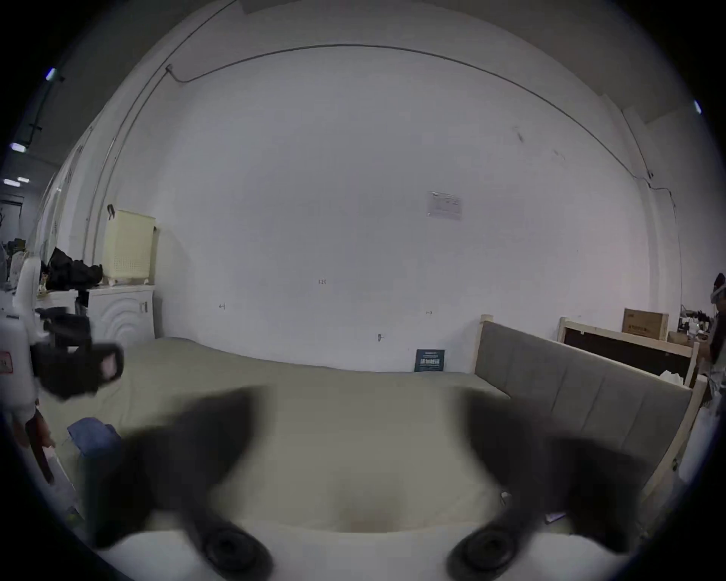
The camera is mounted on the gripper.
Could you estimate how far the point at (280, 434) is from the camera in centimetres? Round it.
53 cm
What's the camera depth reading for the point at (267, 196) in centimetres? Round it.
114 cm
Along the viewing direction, how far away is the point at (272, 198) in centimetres? Round it.
114 cm
